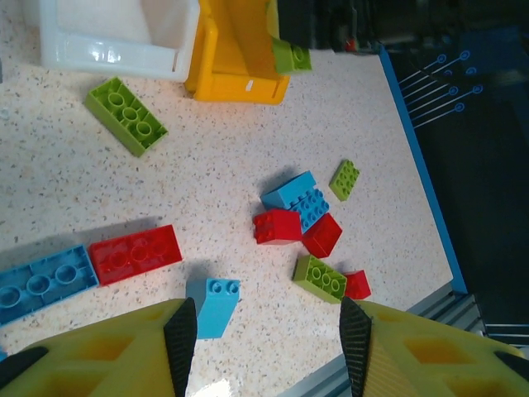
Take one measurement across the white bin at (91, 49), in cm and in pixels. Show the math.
True size ≈ 12.0 cm
Edges: (40, 40), (193, 40)
Size in pixels = 193 − 40 = 153 px
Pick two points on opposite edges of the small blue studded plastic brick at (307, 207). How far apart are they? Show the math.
True size ≈ 3.1 cm
Edges: (302, 200), (317, 220)
Size in pixels = √((317 − 302)² + (220 − 200)²) = 25 px
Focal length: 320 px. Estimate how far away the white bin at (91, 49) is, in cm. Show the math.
Depth = focal length × true size / size in pixels = 320 × 12.0 / 153 = 25.1 cm
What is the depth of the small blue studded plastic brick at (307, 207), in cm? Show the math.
Depth = focal length × true size / size in pixels = 320 × 3.1 / 25 = 39.7 cm
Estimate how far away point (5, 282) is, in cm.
19.8
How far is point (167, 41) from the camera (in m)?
0.313
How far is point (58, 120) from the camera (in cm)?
25.8
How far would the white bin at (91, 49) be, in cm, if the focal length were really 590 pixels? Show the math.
Depth = focal length × true size / size in pixels = 590 × 12.0 / 153 = 46.3 cm
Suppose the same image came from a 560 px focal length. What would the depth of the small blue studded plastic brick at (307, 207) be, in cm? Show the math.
Depth = focal length × true size / size in pixels = 560 × 3.1 / 25 = 69.4 cm
